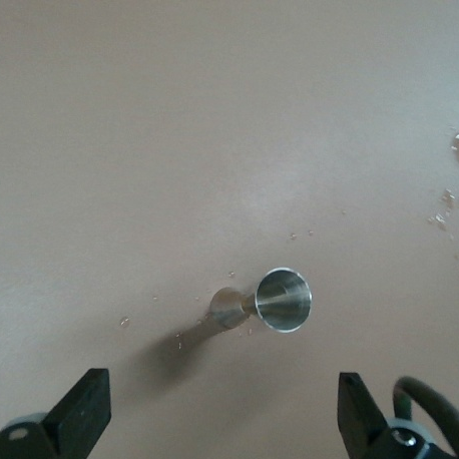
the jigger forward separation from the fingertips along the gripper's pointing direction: 13.7 cm.
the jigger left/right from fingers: Right: 3.4 cm.
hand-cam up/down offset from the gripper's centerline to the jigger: Up: 0.7 cm.
